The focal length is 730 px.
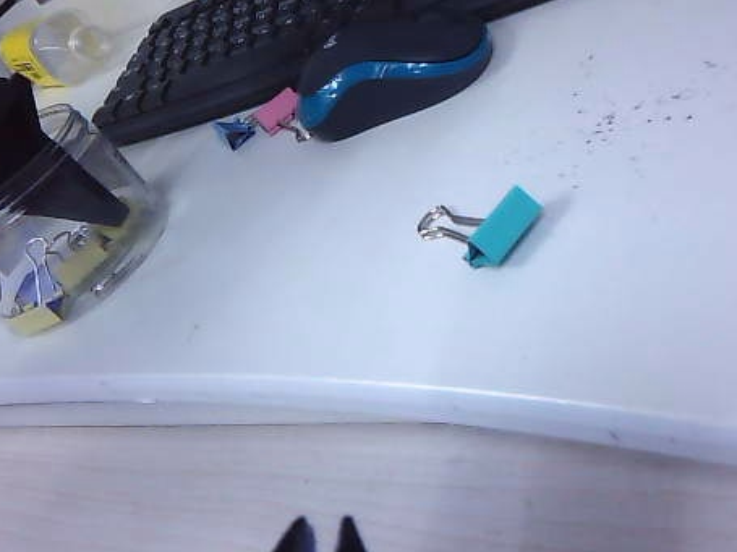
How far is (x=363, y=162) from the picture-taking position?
32.7 cm

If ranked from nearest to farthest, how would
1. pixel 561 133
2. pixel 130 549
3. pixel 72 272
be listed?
pixel 561 133
pixel 130 549
pixel 72 272

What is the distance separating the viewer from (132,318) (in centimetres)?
33.3

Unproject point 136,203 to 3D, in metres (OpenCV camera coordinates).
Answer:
(-0.116, -0.037, 0.374)

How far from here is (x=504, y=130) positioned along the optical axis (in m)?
0.287

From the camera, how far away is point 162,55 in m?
0.518

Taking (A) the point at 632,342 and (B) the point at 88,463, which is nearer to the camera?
(A) the point at 632,342

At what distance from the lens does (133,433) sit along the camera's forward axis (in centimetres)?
37.2

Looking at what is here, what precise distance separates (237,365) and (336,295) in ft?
0.142

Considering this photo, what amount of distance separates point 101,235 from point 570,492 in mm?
248

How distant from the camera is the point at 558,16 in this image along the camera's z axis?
0.329 m

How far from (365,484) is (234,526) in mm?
64

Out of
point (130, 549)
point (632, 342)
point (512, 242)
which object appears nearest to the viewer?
point (632, 342)

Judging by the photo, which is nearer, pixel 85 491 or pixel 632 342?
pixel 632 342

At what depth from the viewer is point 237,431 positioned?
13.09 inches

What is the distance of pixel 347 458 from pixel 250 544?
4.9 cm

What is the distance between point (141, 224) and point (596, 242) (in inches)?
9.44

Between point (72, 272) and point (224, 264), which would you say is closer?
point (224, 264)

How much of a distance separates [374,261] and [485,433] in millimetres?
72

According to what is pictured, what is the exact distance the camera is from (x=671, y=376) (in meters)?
0.177

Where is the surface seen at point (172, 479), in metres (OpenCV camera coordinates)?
(-0.086, 0.089, 0.333)

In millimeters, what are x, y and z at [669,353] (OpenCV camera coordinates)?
(75, 19, 181)

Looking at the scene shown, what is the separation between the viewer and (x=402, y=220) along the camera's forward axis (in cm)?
28.0
